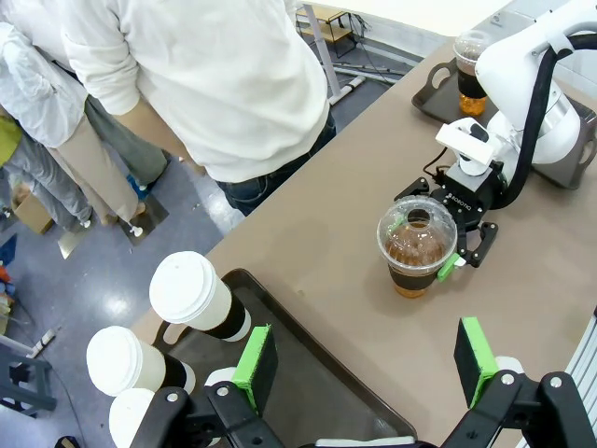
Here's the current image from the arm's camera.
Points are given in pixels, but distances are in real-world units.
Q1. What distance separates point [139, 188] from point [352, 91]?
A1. 154.5 centimetres

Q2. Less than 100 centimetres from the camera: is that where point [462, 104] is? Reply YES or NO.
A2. YES

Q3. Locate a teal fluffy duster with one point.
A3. Not in this picture

